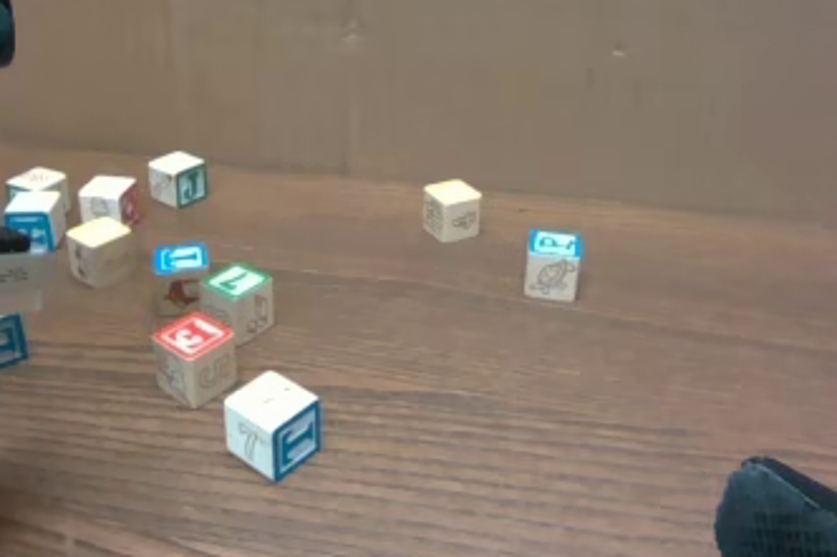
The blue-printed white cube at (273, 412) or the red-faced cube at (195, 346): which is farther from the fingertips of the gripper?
red-faced cube
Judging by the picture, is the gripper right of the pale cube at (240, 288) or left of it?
right
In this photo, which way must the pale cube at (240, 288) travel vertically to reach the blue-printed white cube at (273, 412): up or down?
down
